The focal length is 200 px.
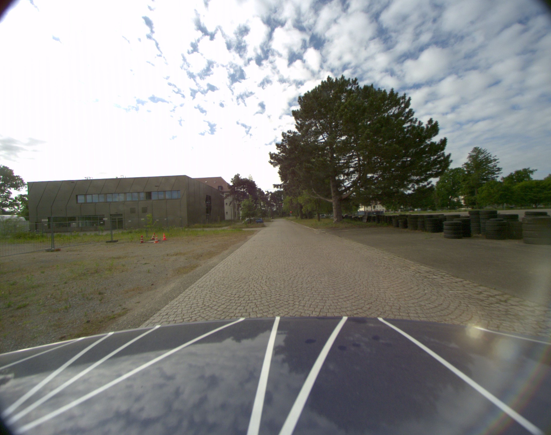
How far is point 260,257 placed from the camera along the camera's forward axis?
8248 millimetres

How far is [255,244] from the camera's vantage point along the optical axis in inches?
471

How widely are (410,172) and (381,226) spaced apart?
662 centimetres

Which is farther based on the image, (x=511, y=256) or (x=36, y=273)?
(x=36, y=273)

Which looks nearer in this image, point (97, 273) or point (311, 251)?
point (97, 273)

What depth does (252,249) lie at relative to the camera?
33.9ft

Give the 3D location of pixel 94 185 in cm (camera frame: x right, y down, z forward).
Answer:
(-3447, -602, 3847)

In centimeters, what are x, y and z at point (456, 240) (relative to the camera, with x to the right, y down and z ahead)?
(858, 109, 934)

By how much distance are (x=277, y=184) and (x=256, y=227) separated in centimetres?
2230

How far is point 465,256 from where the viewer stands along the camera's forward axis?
7.00 m

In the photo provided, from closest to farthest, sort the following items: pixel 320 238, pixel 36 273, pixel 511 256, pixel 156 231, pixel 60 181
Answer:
pixel 511 256 < pixel 36 273 < pixel 320 238 < pixel 156 231 < pixel 60 181

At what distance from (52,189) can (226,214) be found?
4548cm

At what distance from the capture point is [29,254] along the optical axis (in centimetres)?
1143

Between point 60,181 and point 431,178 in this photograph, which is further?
point 60,181

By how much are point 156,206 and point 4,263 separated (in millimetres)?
31653

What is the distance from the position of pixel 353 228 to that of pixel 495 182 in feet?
310

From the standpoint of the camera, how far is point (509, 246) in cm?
815

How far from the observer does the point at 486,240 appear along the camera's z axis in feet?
29.5

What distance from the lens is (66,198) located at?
38591mm

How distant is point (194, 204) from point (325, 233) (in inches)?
1277

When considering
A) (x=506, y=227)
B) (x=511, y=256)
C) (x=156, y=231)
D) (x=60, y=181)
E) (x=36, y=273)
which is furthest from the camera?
(x=60, y=181)

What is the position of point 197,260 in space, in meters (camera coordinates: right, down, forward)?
(-3.26, 1.79, 8.40)

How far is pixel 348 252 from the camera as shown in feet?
29.0
